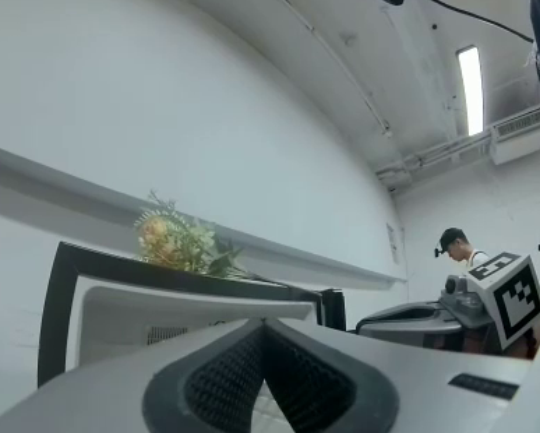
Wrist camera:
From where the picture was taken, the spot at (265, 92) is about 1.41 m away.
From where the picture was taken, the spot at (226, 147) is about 1.00 m away.
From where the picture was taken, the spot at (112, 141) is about 0.61 m away.
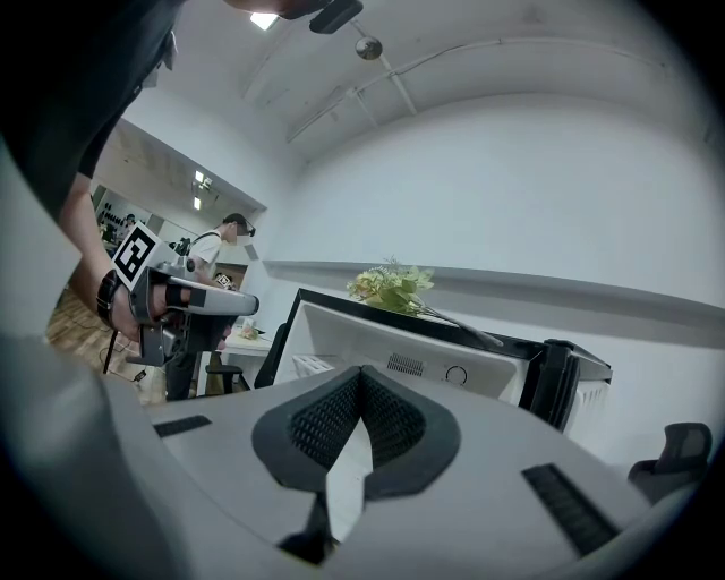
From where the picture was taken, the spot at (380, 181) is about 1.10 m away.
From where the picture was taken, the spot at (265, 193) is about 1.73 m away.
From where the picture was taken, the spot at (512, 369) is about 0.14 m away.
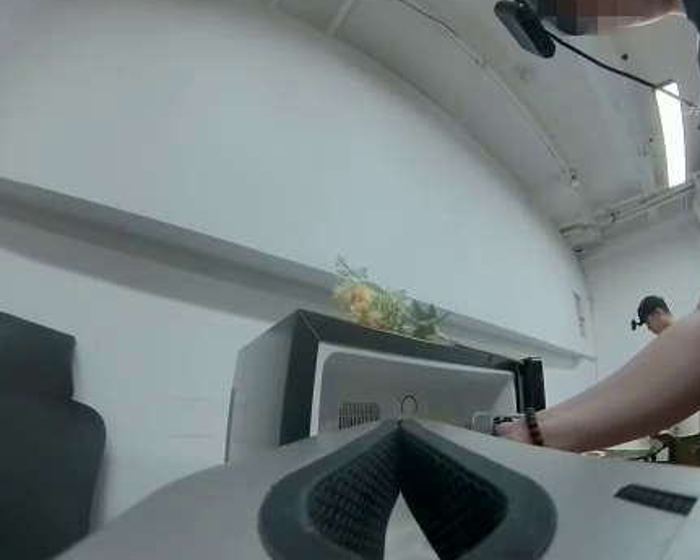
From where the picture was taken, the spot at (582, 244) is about 2.37 m away.
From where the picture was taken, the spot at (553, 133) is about 1.54 m away.
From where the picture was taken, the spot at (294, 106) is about 0.95 m away.
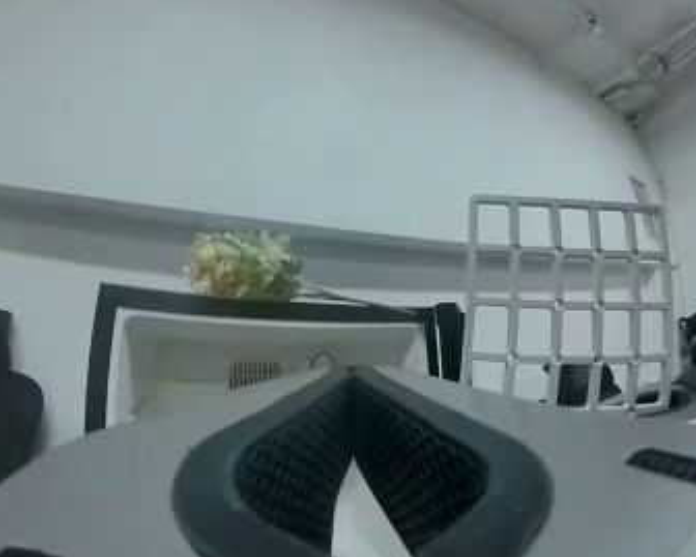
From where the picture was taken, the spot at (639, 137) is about 2.24 m away.
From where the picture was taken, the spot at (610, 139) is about 1.87 m away.
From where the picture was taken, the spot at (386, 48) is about 1.14 m away.
